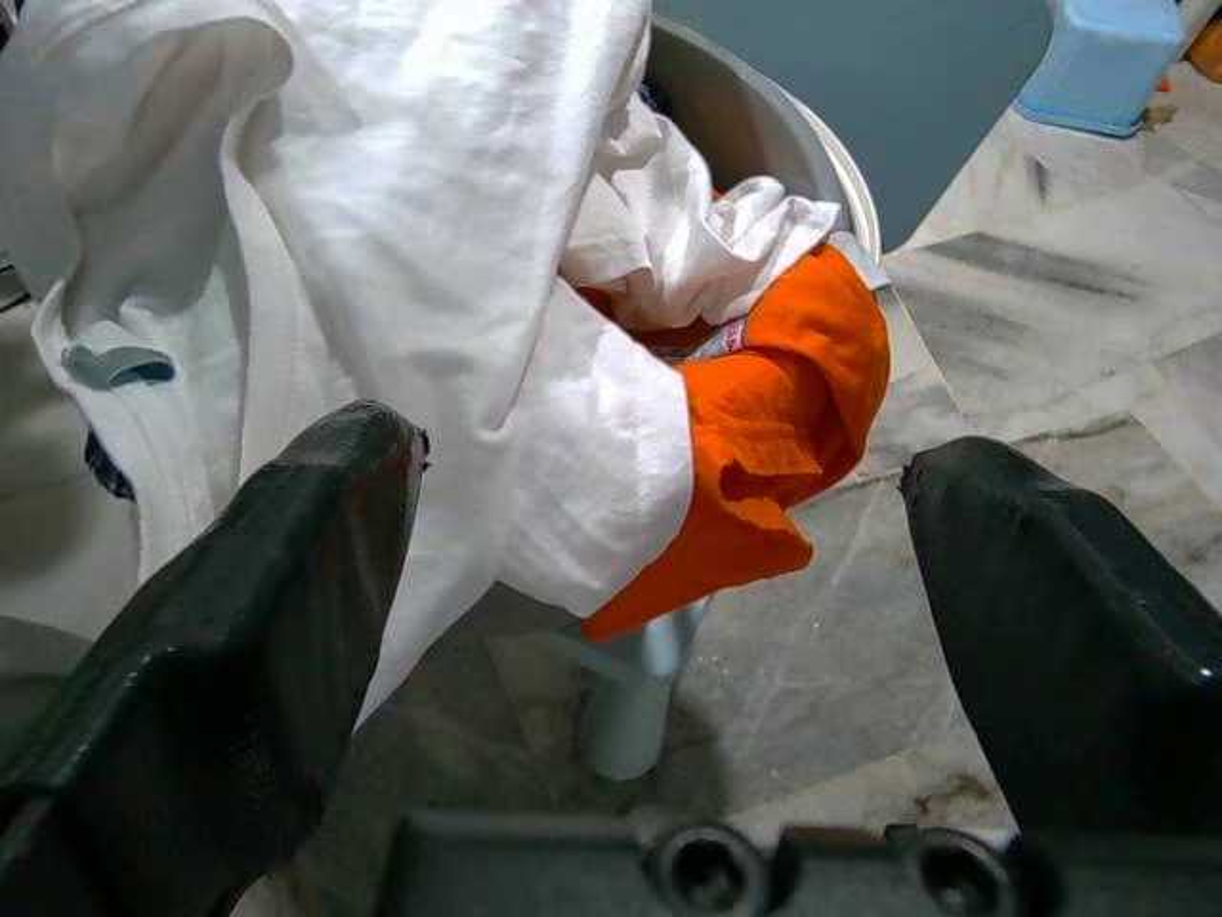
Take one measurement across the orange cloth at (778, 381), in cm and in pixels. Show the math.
Physical size: about 15.4 cm
Opposite edges: (702, 596), (827, 245)
Apparent size = sqrt((827 - 702)^2 + (596 - 245)^2) = 373 px
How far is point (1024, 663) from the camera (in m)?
0.075
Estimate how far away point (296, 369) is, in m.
0.251
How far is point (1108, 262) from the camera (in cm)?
123.8
